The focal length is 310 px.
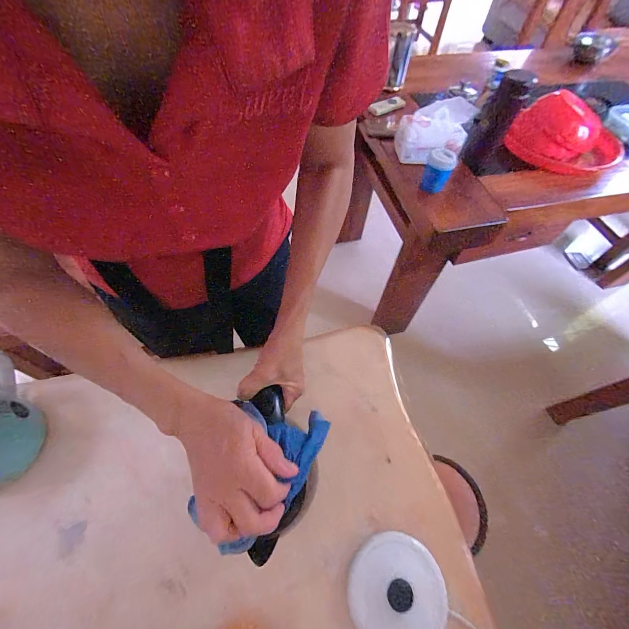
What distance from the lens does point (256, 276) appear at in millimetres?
403

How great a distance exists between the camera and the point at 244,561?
488 millimetres

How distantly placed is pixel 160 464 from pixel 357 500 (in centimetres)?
34.8

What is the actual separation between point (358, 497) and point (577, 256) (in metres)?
1.74

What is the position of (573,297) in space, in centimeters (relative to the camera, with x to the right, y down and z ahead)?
(148.7, -9.7, 179.3)

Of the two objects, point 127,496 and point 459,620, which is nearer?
point 459,620

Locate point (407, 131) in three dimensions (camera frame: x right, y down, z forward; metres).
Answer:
(0.213, -0.418, 0.714)

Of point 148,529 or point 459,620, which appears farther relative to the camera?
point 148,529

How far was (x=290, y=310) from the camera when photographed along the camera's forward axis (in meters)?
0.37

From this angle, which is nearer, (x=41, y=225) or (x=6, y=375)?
(x=41, y=225)

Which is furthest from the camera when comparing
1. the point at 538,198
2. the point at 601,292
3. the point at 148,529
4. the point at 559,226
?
the point at 601,292

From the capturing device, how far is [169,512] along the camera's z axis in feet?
1.68

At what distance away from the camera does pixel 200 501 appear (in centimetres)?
27.7

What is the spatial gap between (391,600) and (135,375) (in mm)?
468

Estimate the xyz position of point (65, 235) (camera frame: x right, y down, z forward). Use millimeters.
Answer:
(-242, -76, 303)

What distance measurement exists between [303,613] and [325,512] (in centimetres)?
12.9

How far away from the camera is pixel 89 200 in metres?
0.31

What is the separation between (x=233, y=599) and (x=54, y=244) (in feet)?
1.71

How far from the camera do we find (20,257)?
0.897ft

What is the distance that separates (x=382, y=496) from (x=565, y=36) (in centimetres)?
221.5

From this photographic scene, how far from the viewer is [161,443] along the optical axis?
565mm

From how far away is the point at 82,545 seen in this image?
19.27 inches

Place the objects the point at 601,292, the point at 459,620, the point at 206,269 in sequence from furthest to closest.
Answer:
the point at 601,292, the point at 459,620, the point at 206,269
